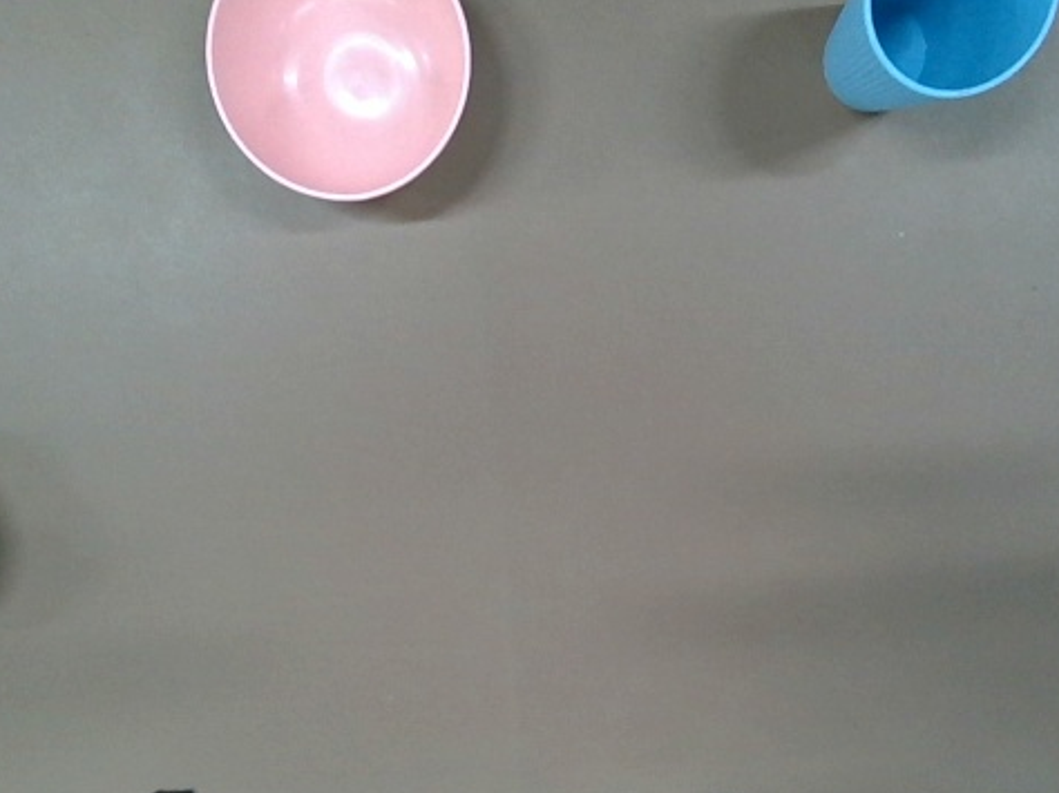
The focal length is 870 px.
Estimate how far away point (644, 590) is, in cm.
54.3
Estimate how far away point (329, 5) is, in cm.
46.1
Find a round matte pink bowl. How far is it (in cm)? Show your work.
Location: (340, 61)
Endpoints: (211, 81), (468, 81)
Size in pixels = 468 - 211 = 257 px
Real size ~ 13.3 cm
Distance = focal length * real size / size in pixels = 870 * 13.3 / 257 = 45.0 cm
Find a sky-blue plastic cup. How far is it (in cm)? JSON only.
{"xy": [926, 30], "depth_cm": 45.7}
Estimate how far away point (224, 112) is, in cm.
44.5
